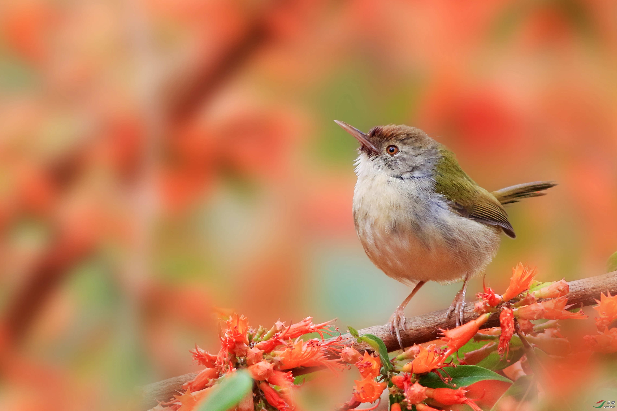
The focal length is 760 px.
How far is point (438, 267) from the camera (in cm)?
29.5
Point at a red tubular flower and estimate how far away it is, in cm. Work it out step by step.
Pixel: (306, 355)
Opposite edges: (272, 354), (340, 358)
Size in the image = √((340 - 272)² + (358 - 354)²) = 68 px
Actual size ≈ 1.9 cm
Distance = focal length × actual size / size in the image = 760 × 1.9 / 68 = 21.2 cm
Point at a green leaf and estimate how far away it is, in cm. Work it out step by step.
Pixel: (460, 376)
Opposite edges: (419, 381), (511, 380)
Size in the image = √((511 - 419)² + (381 - 380)²) = 92 px
Actual size ≈ 2.5 cm
Distance = focal length × actual size / size in the image = 760 × 2.5 / 92 = 20.7 cm
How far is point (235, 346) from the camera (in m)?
0.211
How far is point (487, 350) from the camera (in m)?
0.226
